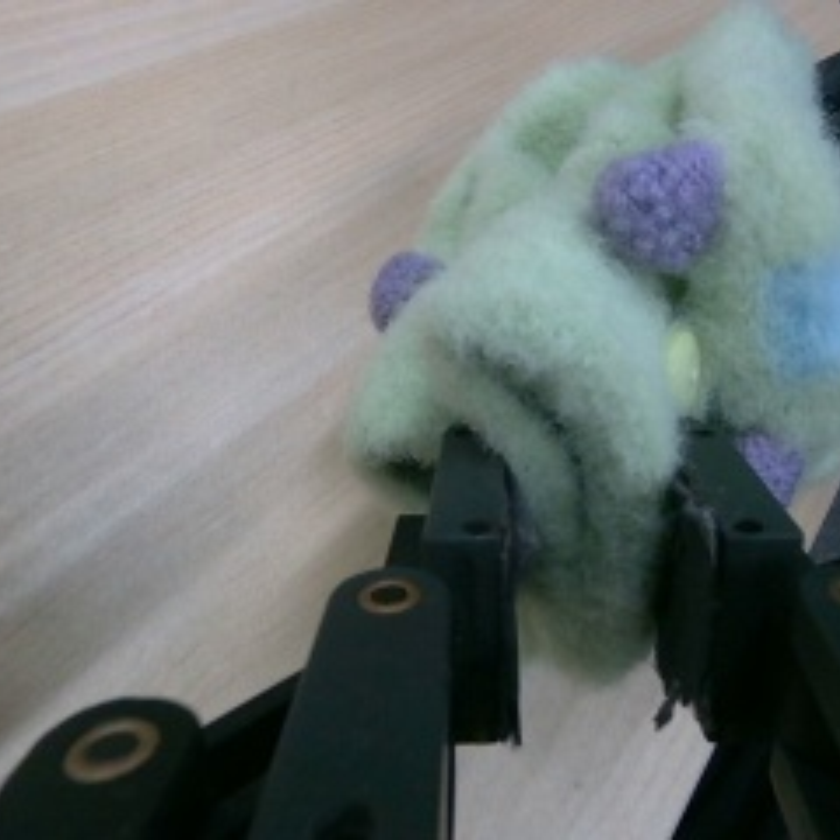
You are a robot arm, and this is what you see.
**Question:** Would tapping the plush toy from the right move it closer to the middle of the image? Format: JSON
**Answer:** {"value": "yes"}

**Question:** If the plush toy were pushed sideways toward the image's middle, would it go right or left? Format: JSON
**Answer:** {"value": "left"}

